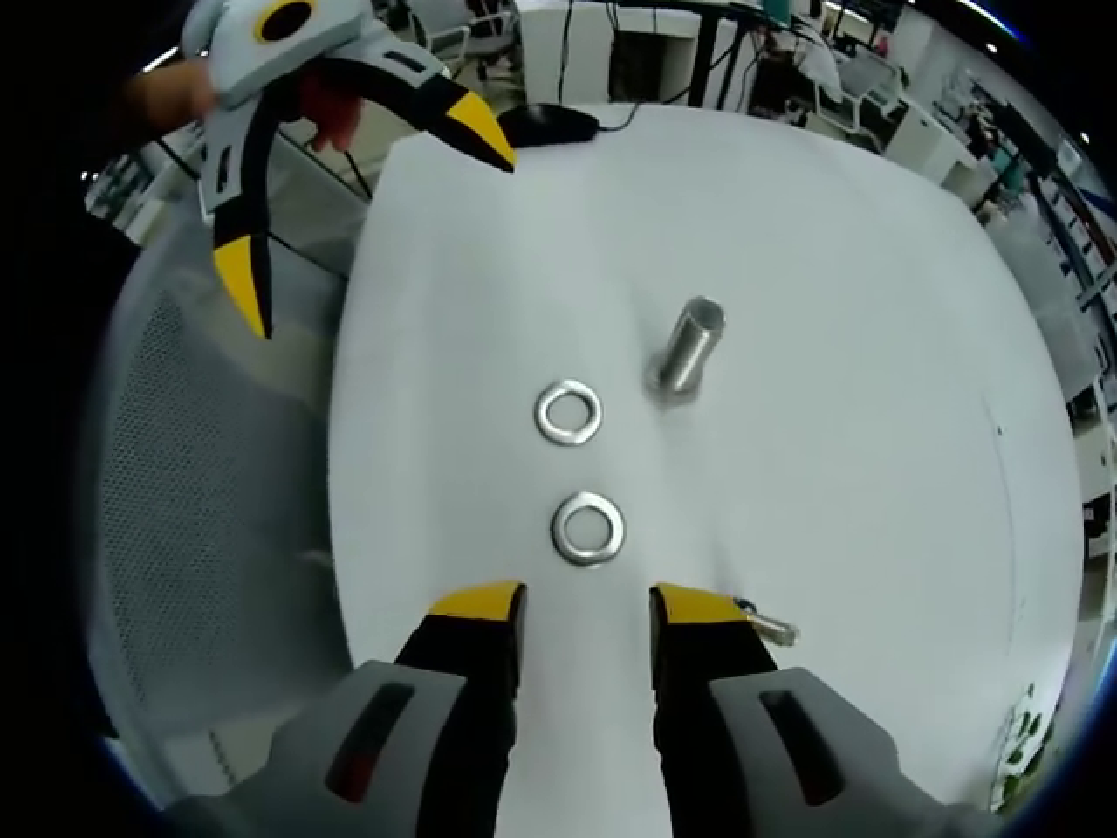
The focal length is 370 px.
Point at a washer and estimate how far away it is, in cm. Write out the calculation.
Position in the image: (580, 501)
Opposite edges: (588, 491), (588, 566)
Size in the image = 566 − 491 = 75 px
Real size ≈ 3.7 cm
Depth = focal length × real size / size in the image = 370 × 3.7 / 75 = 18.3 cm
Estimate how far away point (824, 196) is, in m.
0.270
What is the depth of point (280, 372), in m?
0.186
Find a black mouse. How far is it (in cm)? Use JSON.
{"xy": [529, 126], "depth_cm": 27.0}
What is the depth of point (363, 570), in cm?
17.1
